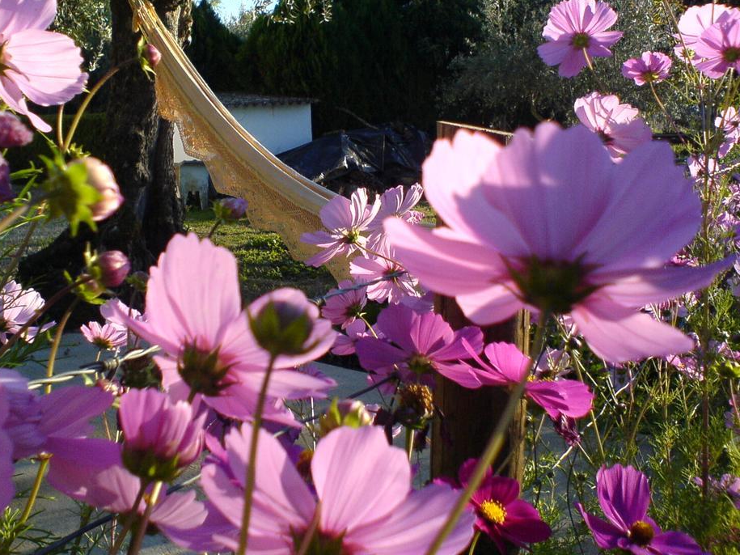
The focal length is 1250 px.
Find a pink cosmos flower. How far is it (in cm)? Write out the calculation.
Position in the image: (560, 235)
Edges: (388, 220), (720, 270)
Apparent span = sqrt((720 - 388)**2 + (270 - 220)**2) = 336 px
Real span ~ 7.5 cm
Distance from the camera = focal length * real span / apparent span = 1250 * 7.5 / 336 = 27.9 cm
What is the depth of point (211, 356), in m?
0.281
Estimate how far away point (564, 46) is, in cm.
39.4
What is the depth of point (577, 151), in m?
0.279
